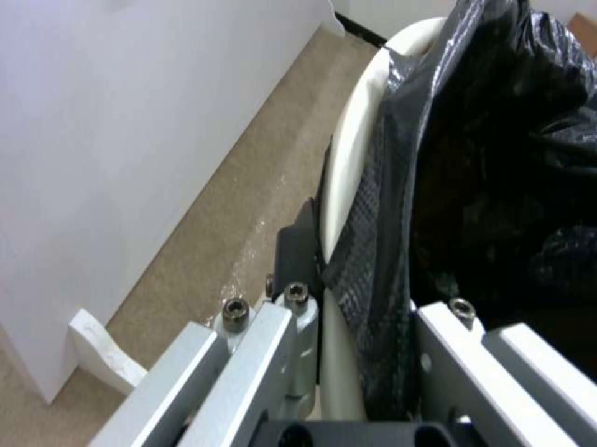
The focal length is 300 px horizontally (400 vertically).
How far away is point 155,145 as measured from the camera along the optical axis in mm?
471

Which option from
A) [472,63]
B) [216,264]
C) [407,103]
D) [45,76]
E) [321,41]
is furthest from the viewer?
[321,41]

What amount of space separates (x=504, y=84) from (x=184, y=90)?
461 mm

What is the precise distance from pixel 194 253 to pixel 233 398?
23.82 inches

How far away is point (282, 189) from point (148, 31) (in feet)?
1.597

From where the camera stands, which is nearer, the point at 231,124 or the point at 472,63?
the point at 472,63

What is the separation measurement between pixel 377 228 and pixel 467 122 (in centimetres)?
11.5

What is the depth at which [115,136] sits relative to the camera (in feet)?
1.264

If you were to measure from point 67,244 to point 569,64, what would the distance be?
46.9 centimetres

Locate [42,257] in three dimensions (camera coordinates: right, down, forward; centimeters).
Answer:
(-27.8, 3.1, 32.8)

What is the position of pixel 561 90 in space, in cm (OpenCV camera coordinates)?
(14.2, -5.2, 16.3)

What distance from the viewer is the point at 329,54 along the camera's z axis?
1377mm

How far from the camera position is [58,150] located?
0.311 metres

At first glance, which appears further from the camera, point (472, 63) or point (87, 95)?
point (87, 95)

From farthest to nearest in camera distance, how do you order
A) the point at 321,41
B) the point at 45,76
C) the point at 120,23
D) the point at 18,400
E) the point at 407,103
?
the point at 321,41, the point at 18,400, the point at 120,23, the point at 45,76, the point at 407,103

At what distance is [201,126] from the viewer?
0.596 meters

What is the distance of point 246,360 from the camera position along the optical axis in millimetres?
73

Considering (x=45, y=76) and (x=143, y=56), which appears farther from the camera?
(x=143, y=56)

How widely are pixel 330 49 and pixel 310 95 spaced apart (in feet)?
1.263

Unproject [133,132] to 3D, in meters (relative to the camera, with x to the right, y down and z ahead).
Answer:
(-0.224, -0.090, 0.413)

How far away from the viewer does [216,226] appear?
690 millimetres

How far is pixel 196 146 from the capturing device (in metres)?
0.605

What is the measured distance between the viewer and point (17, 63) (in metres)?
0.251
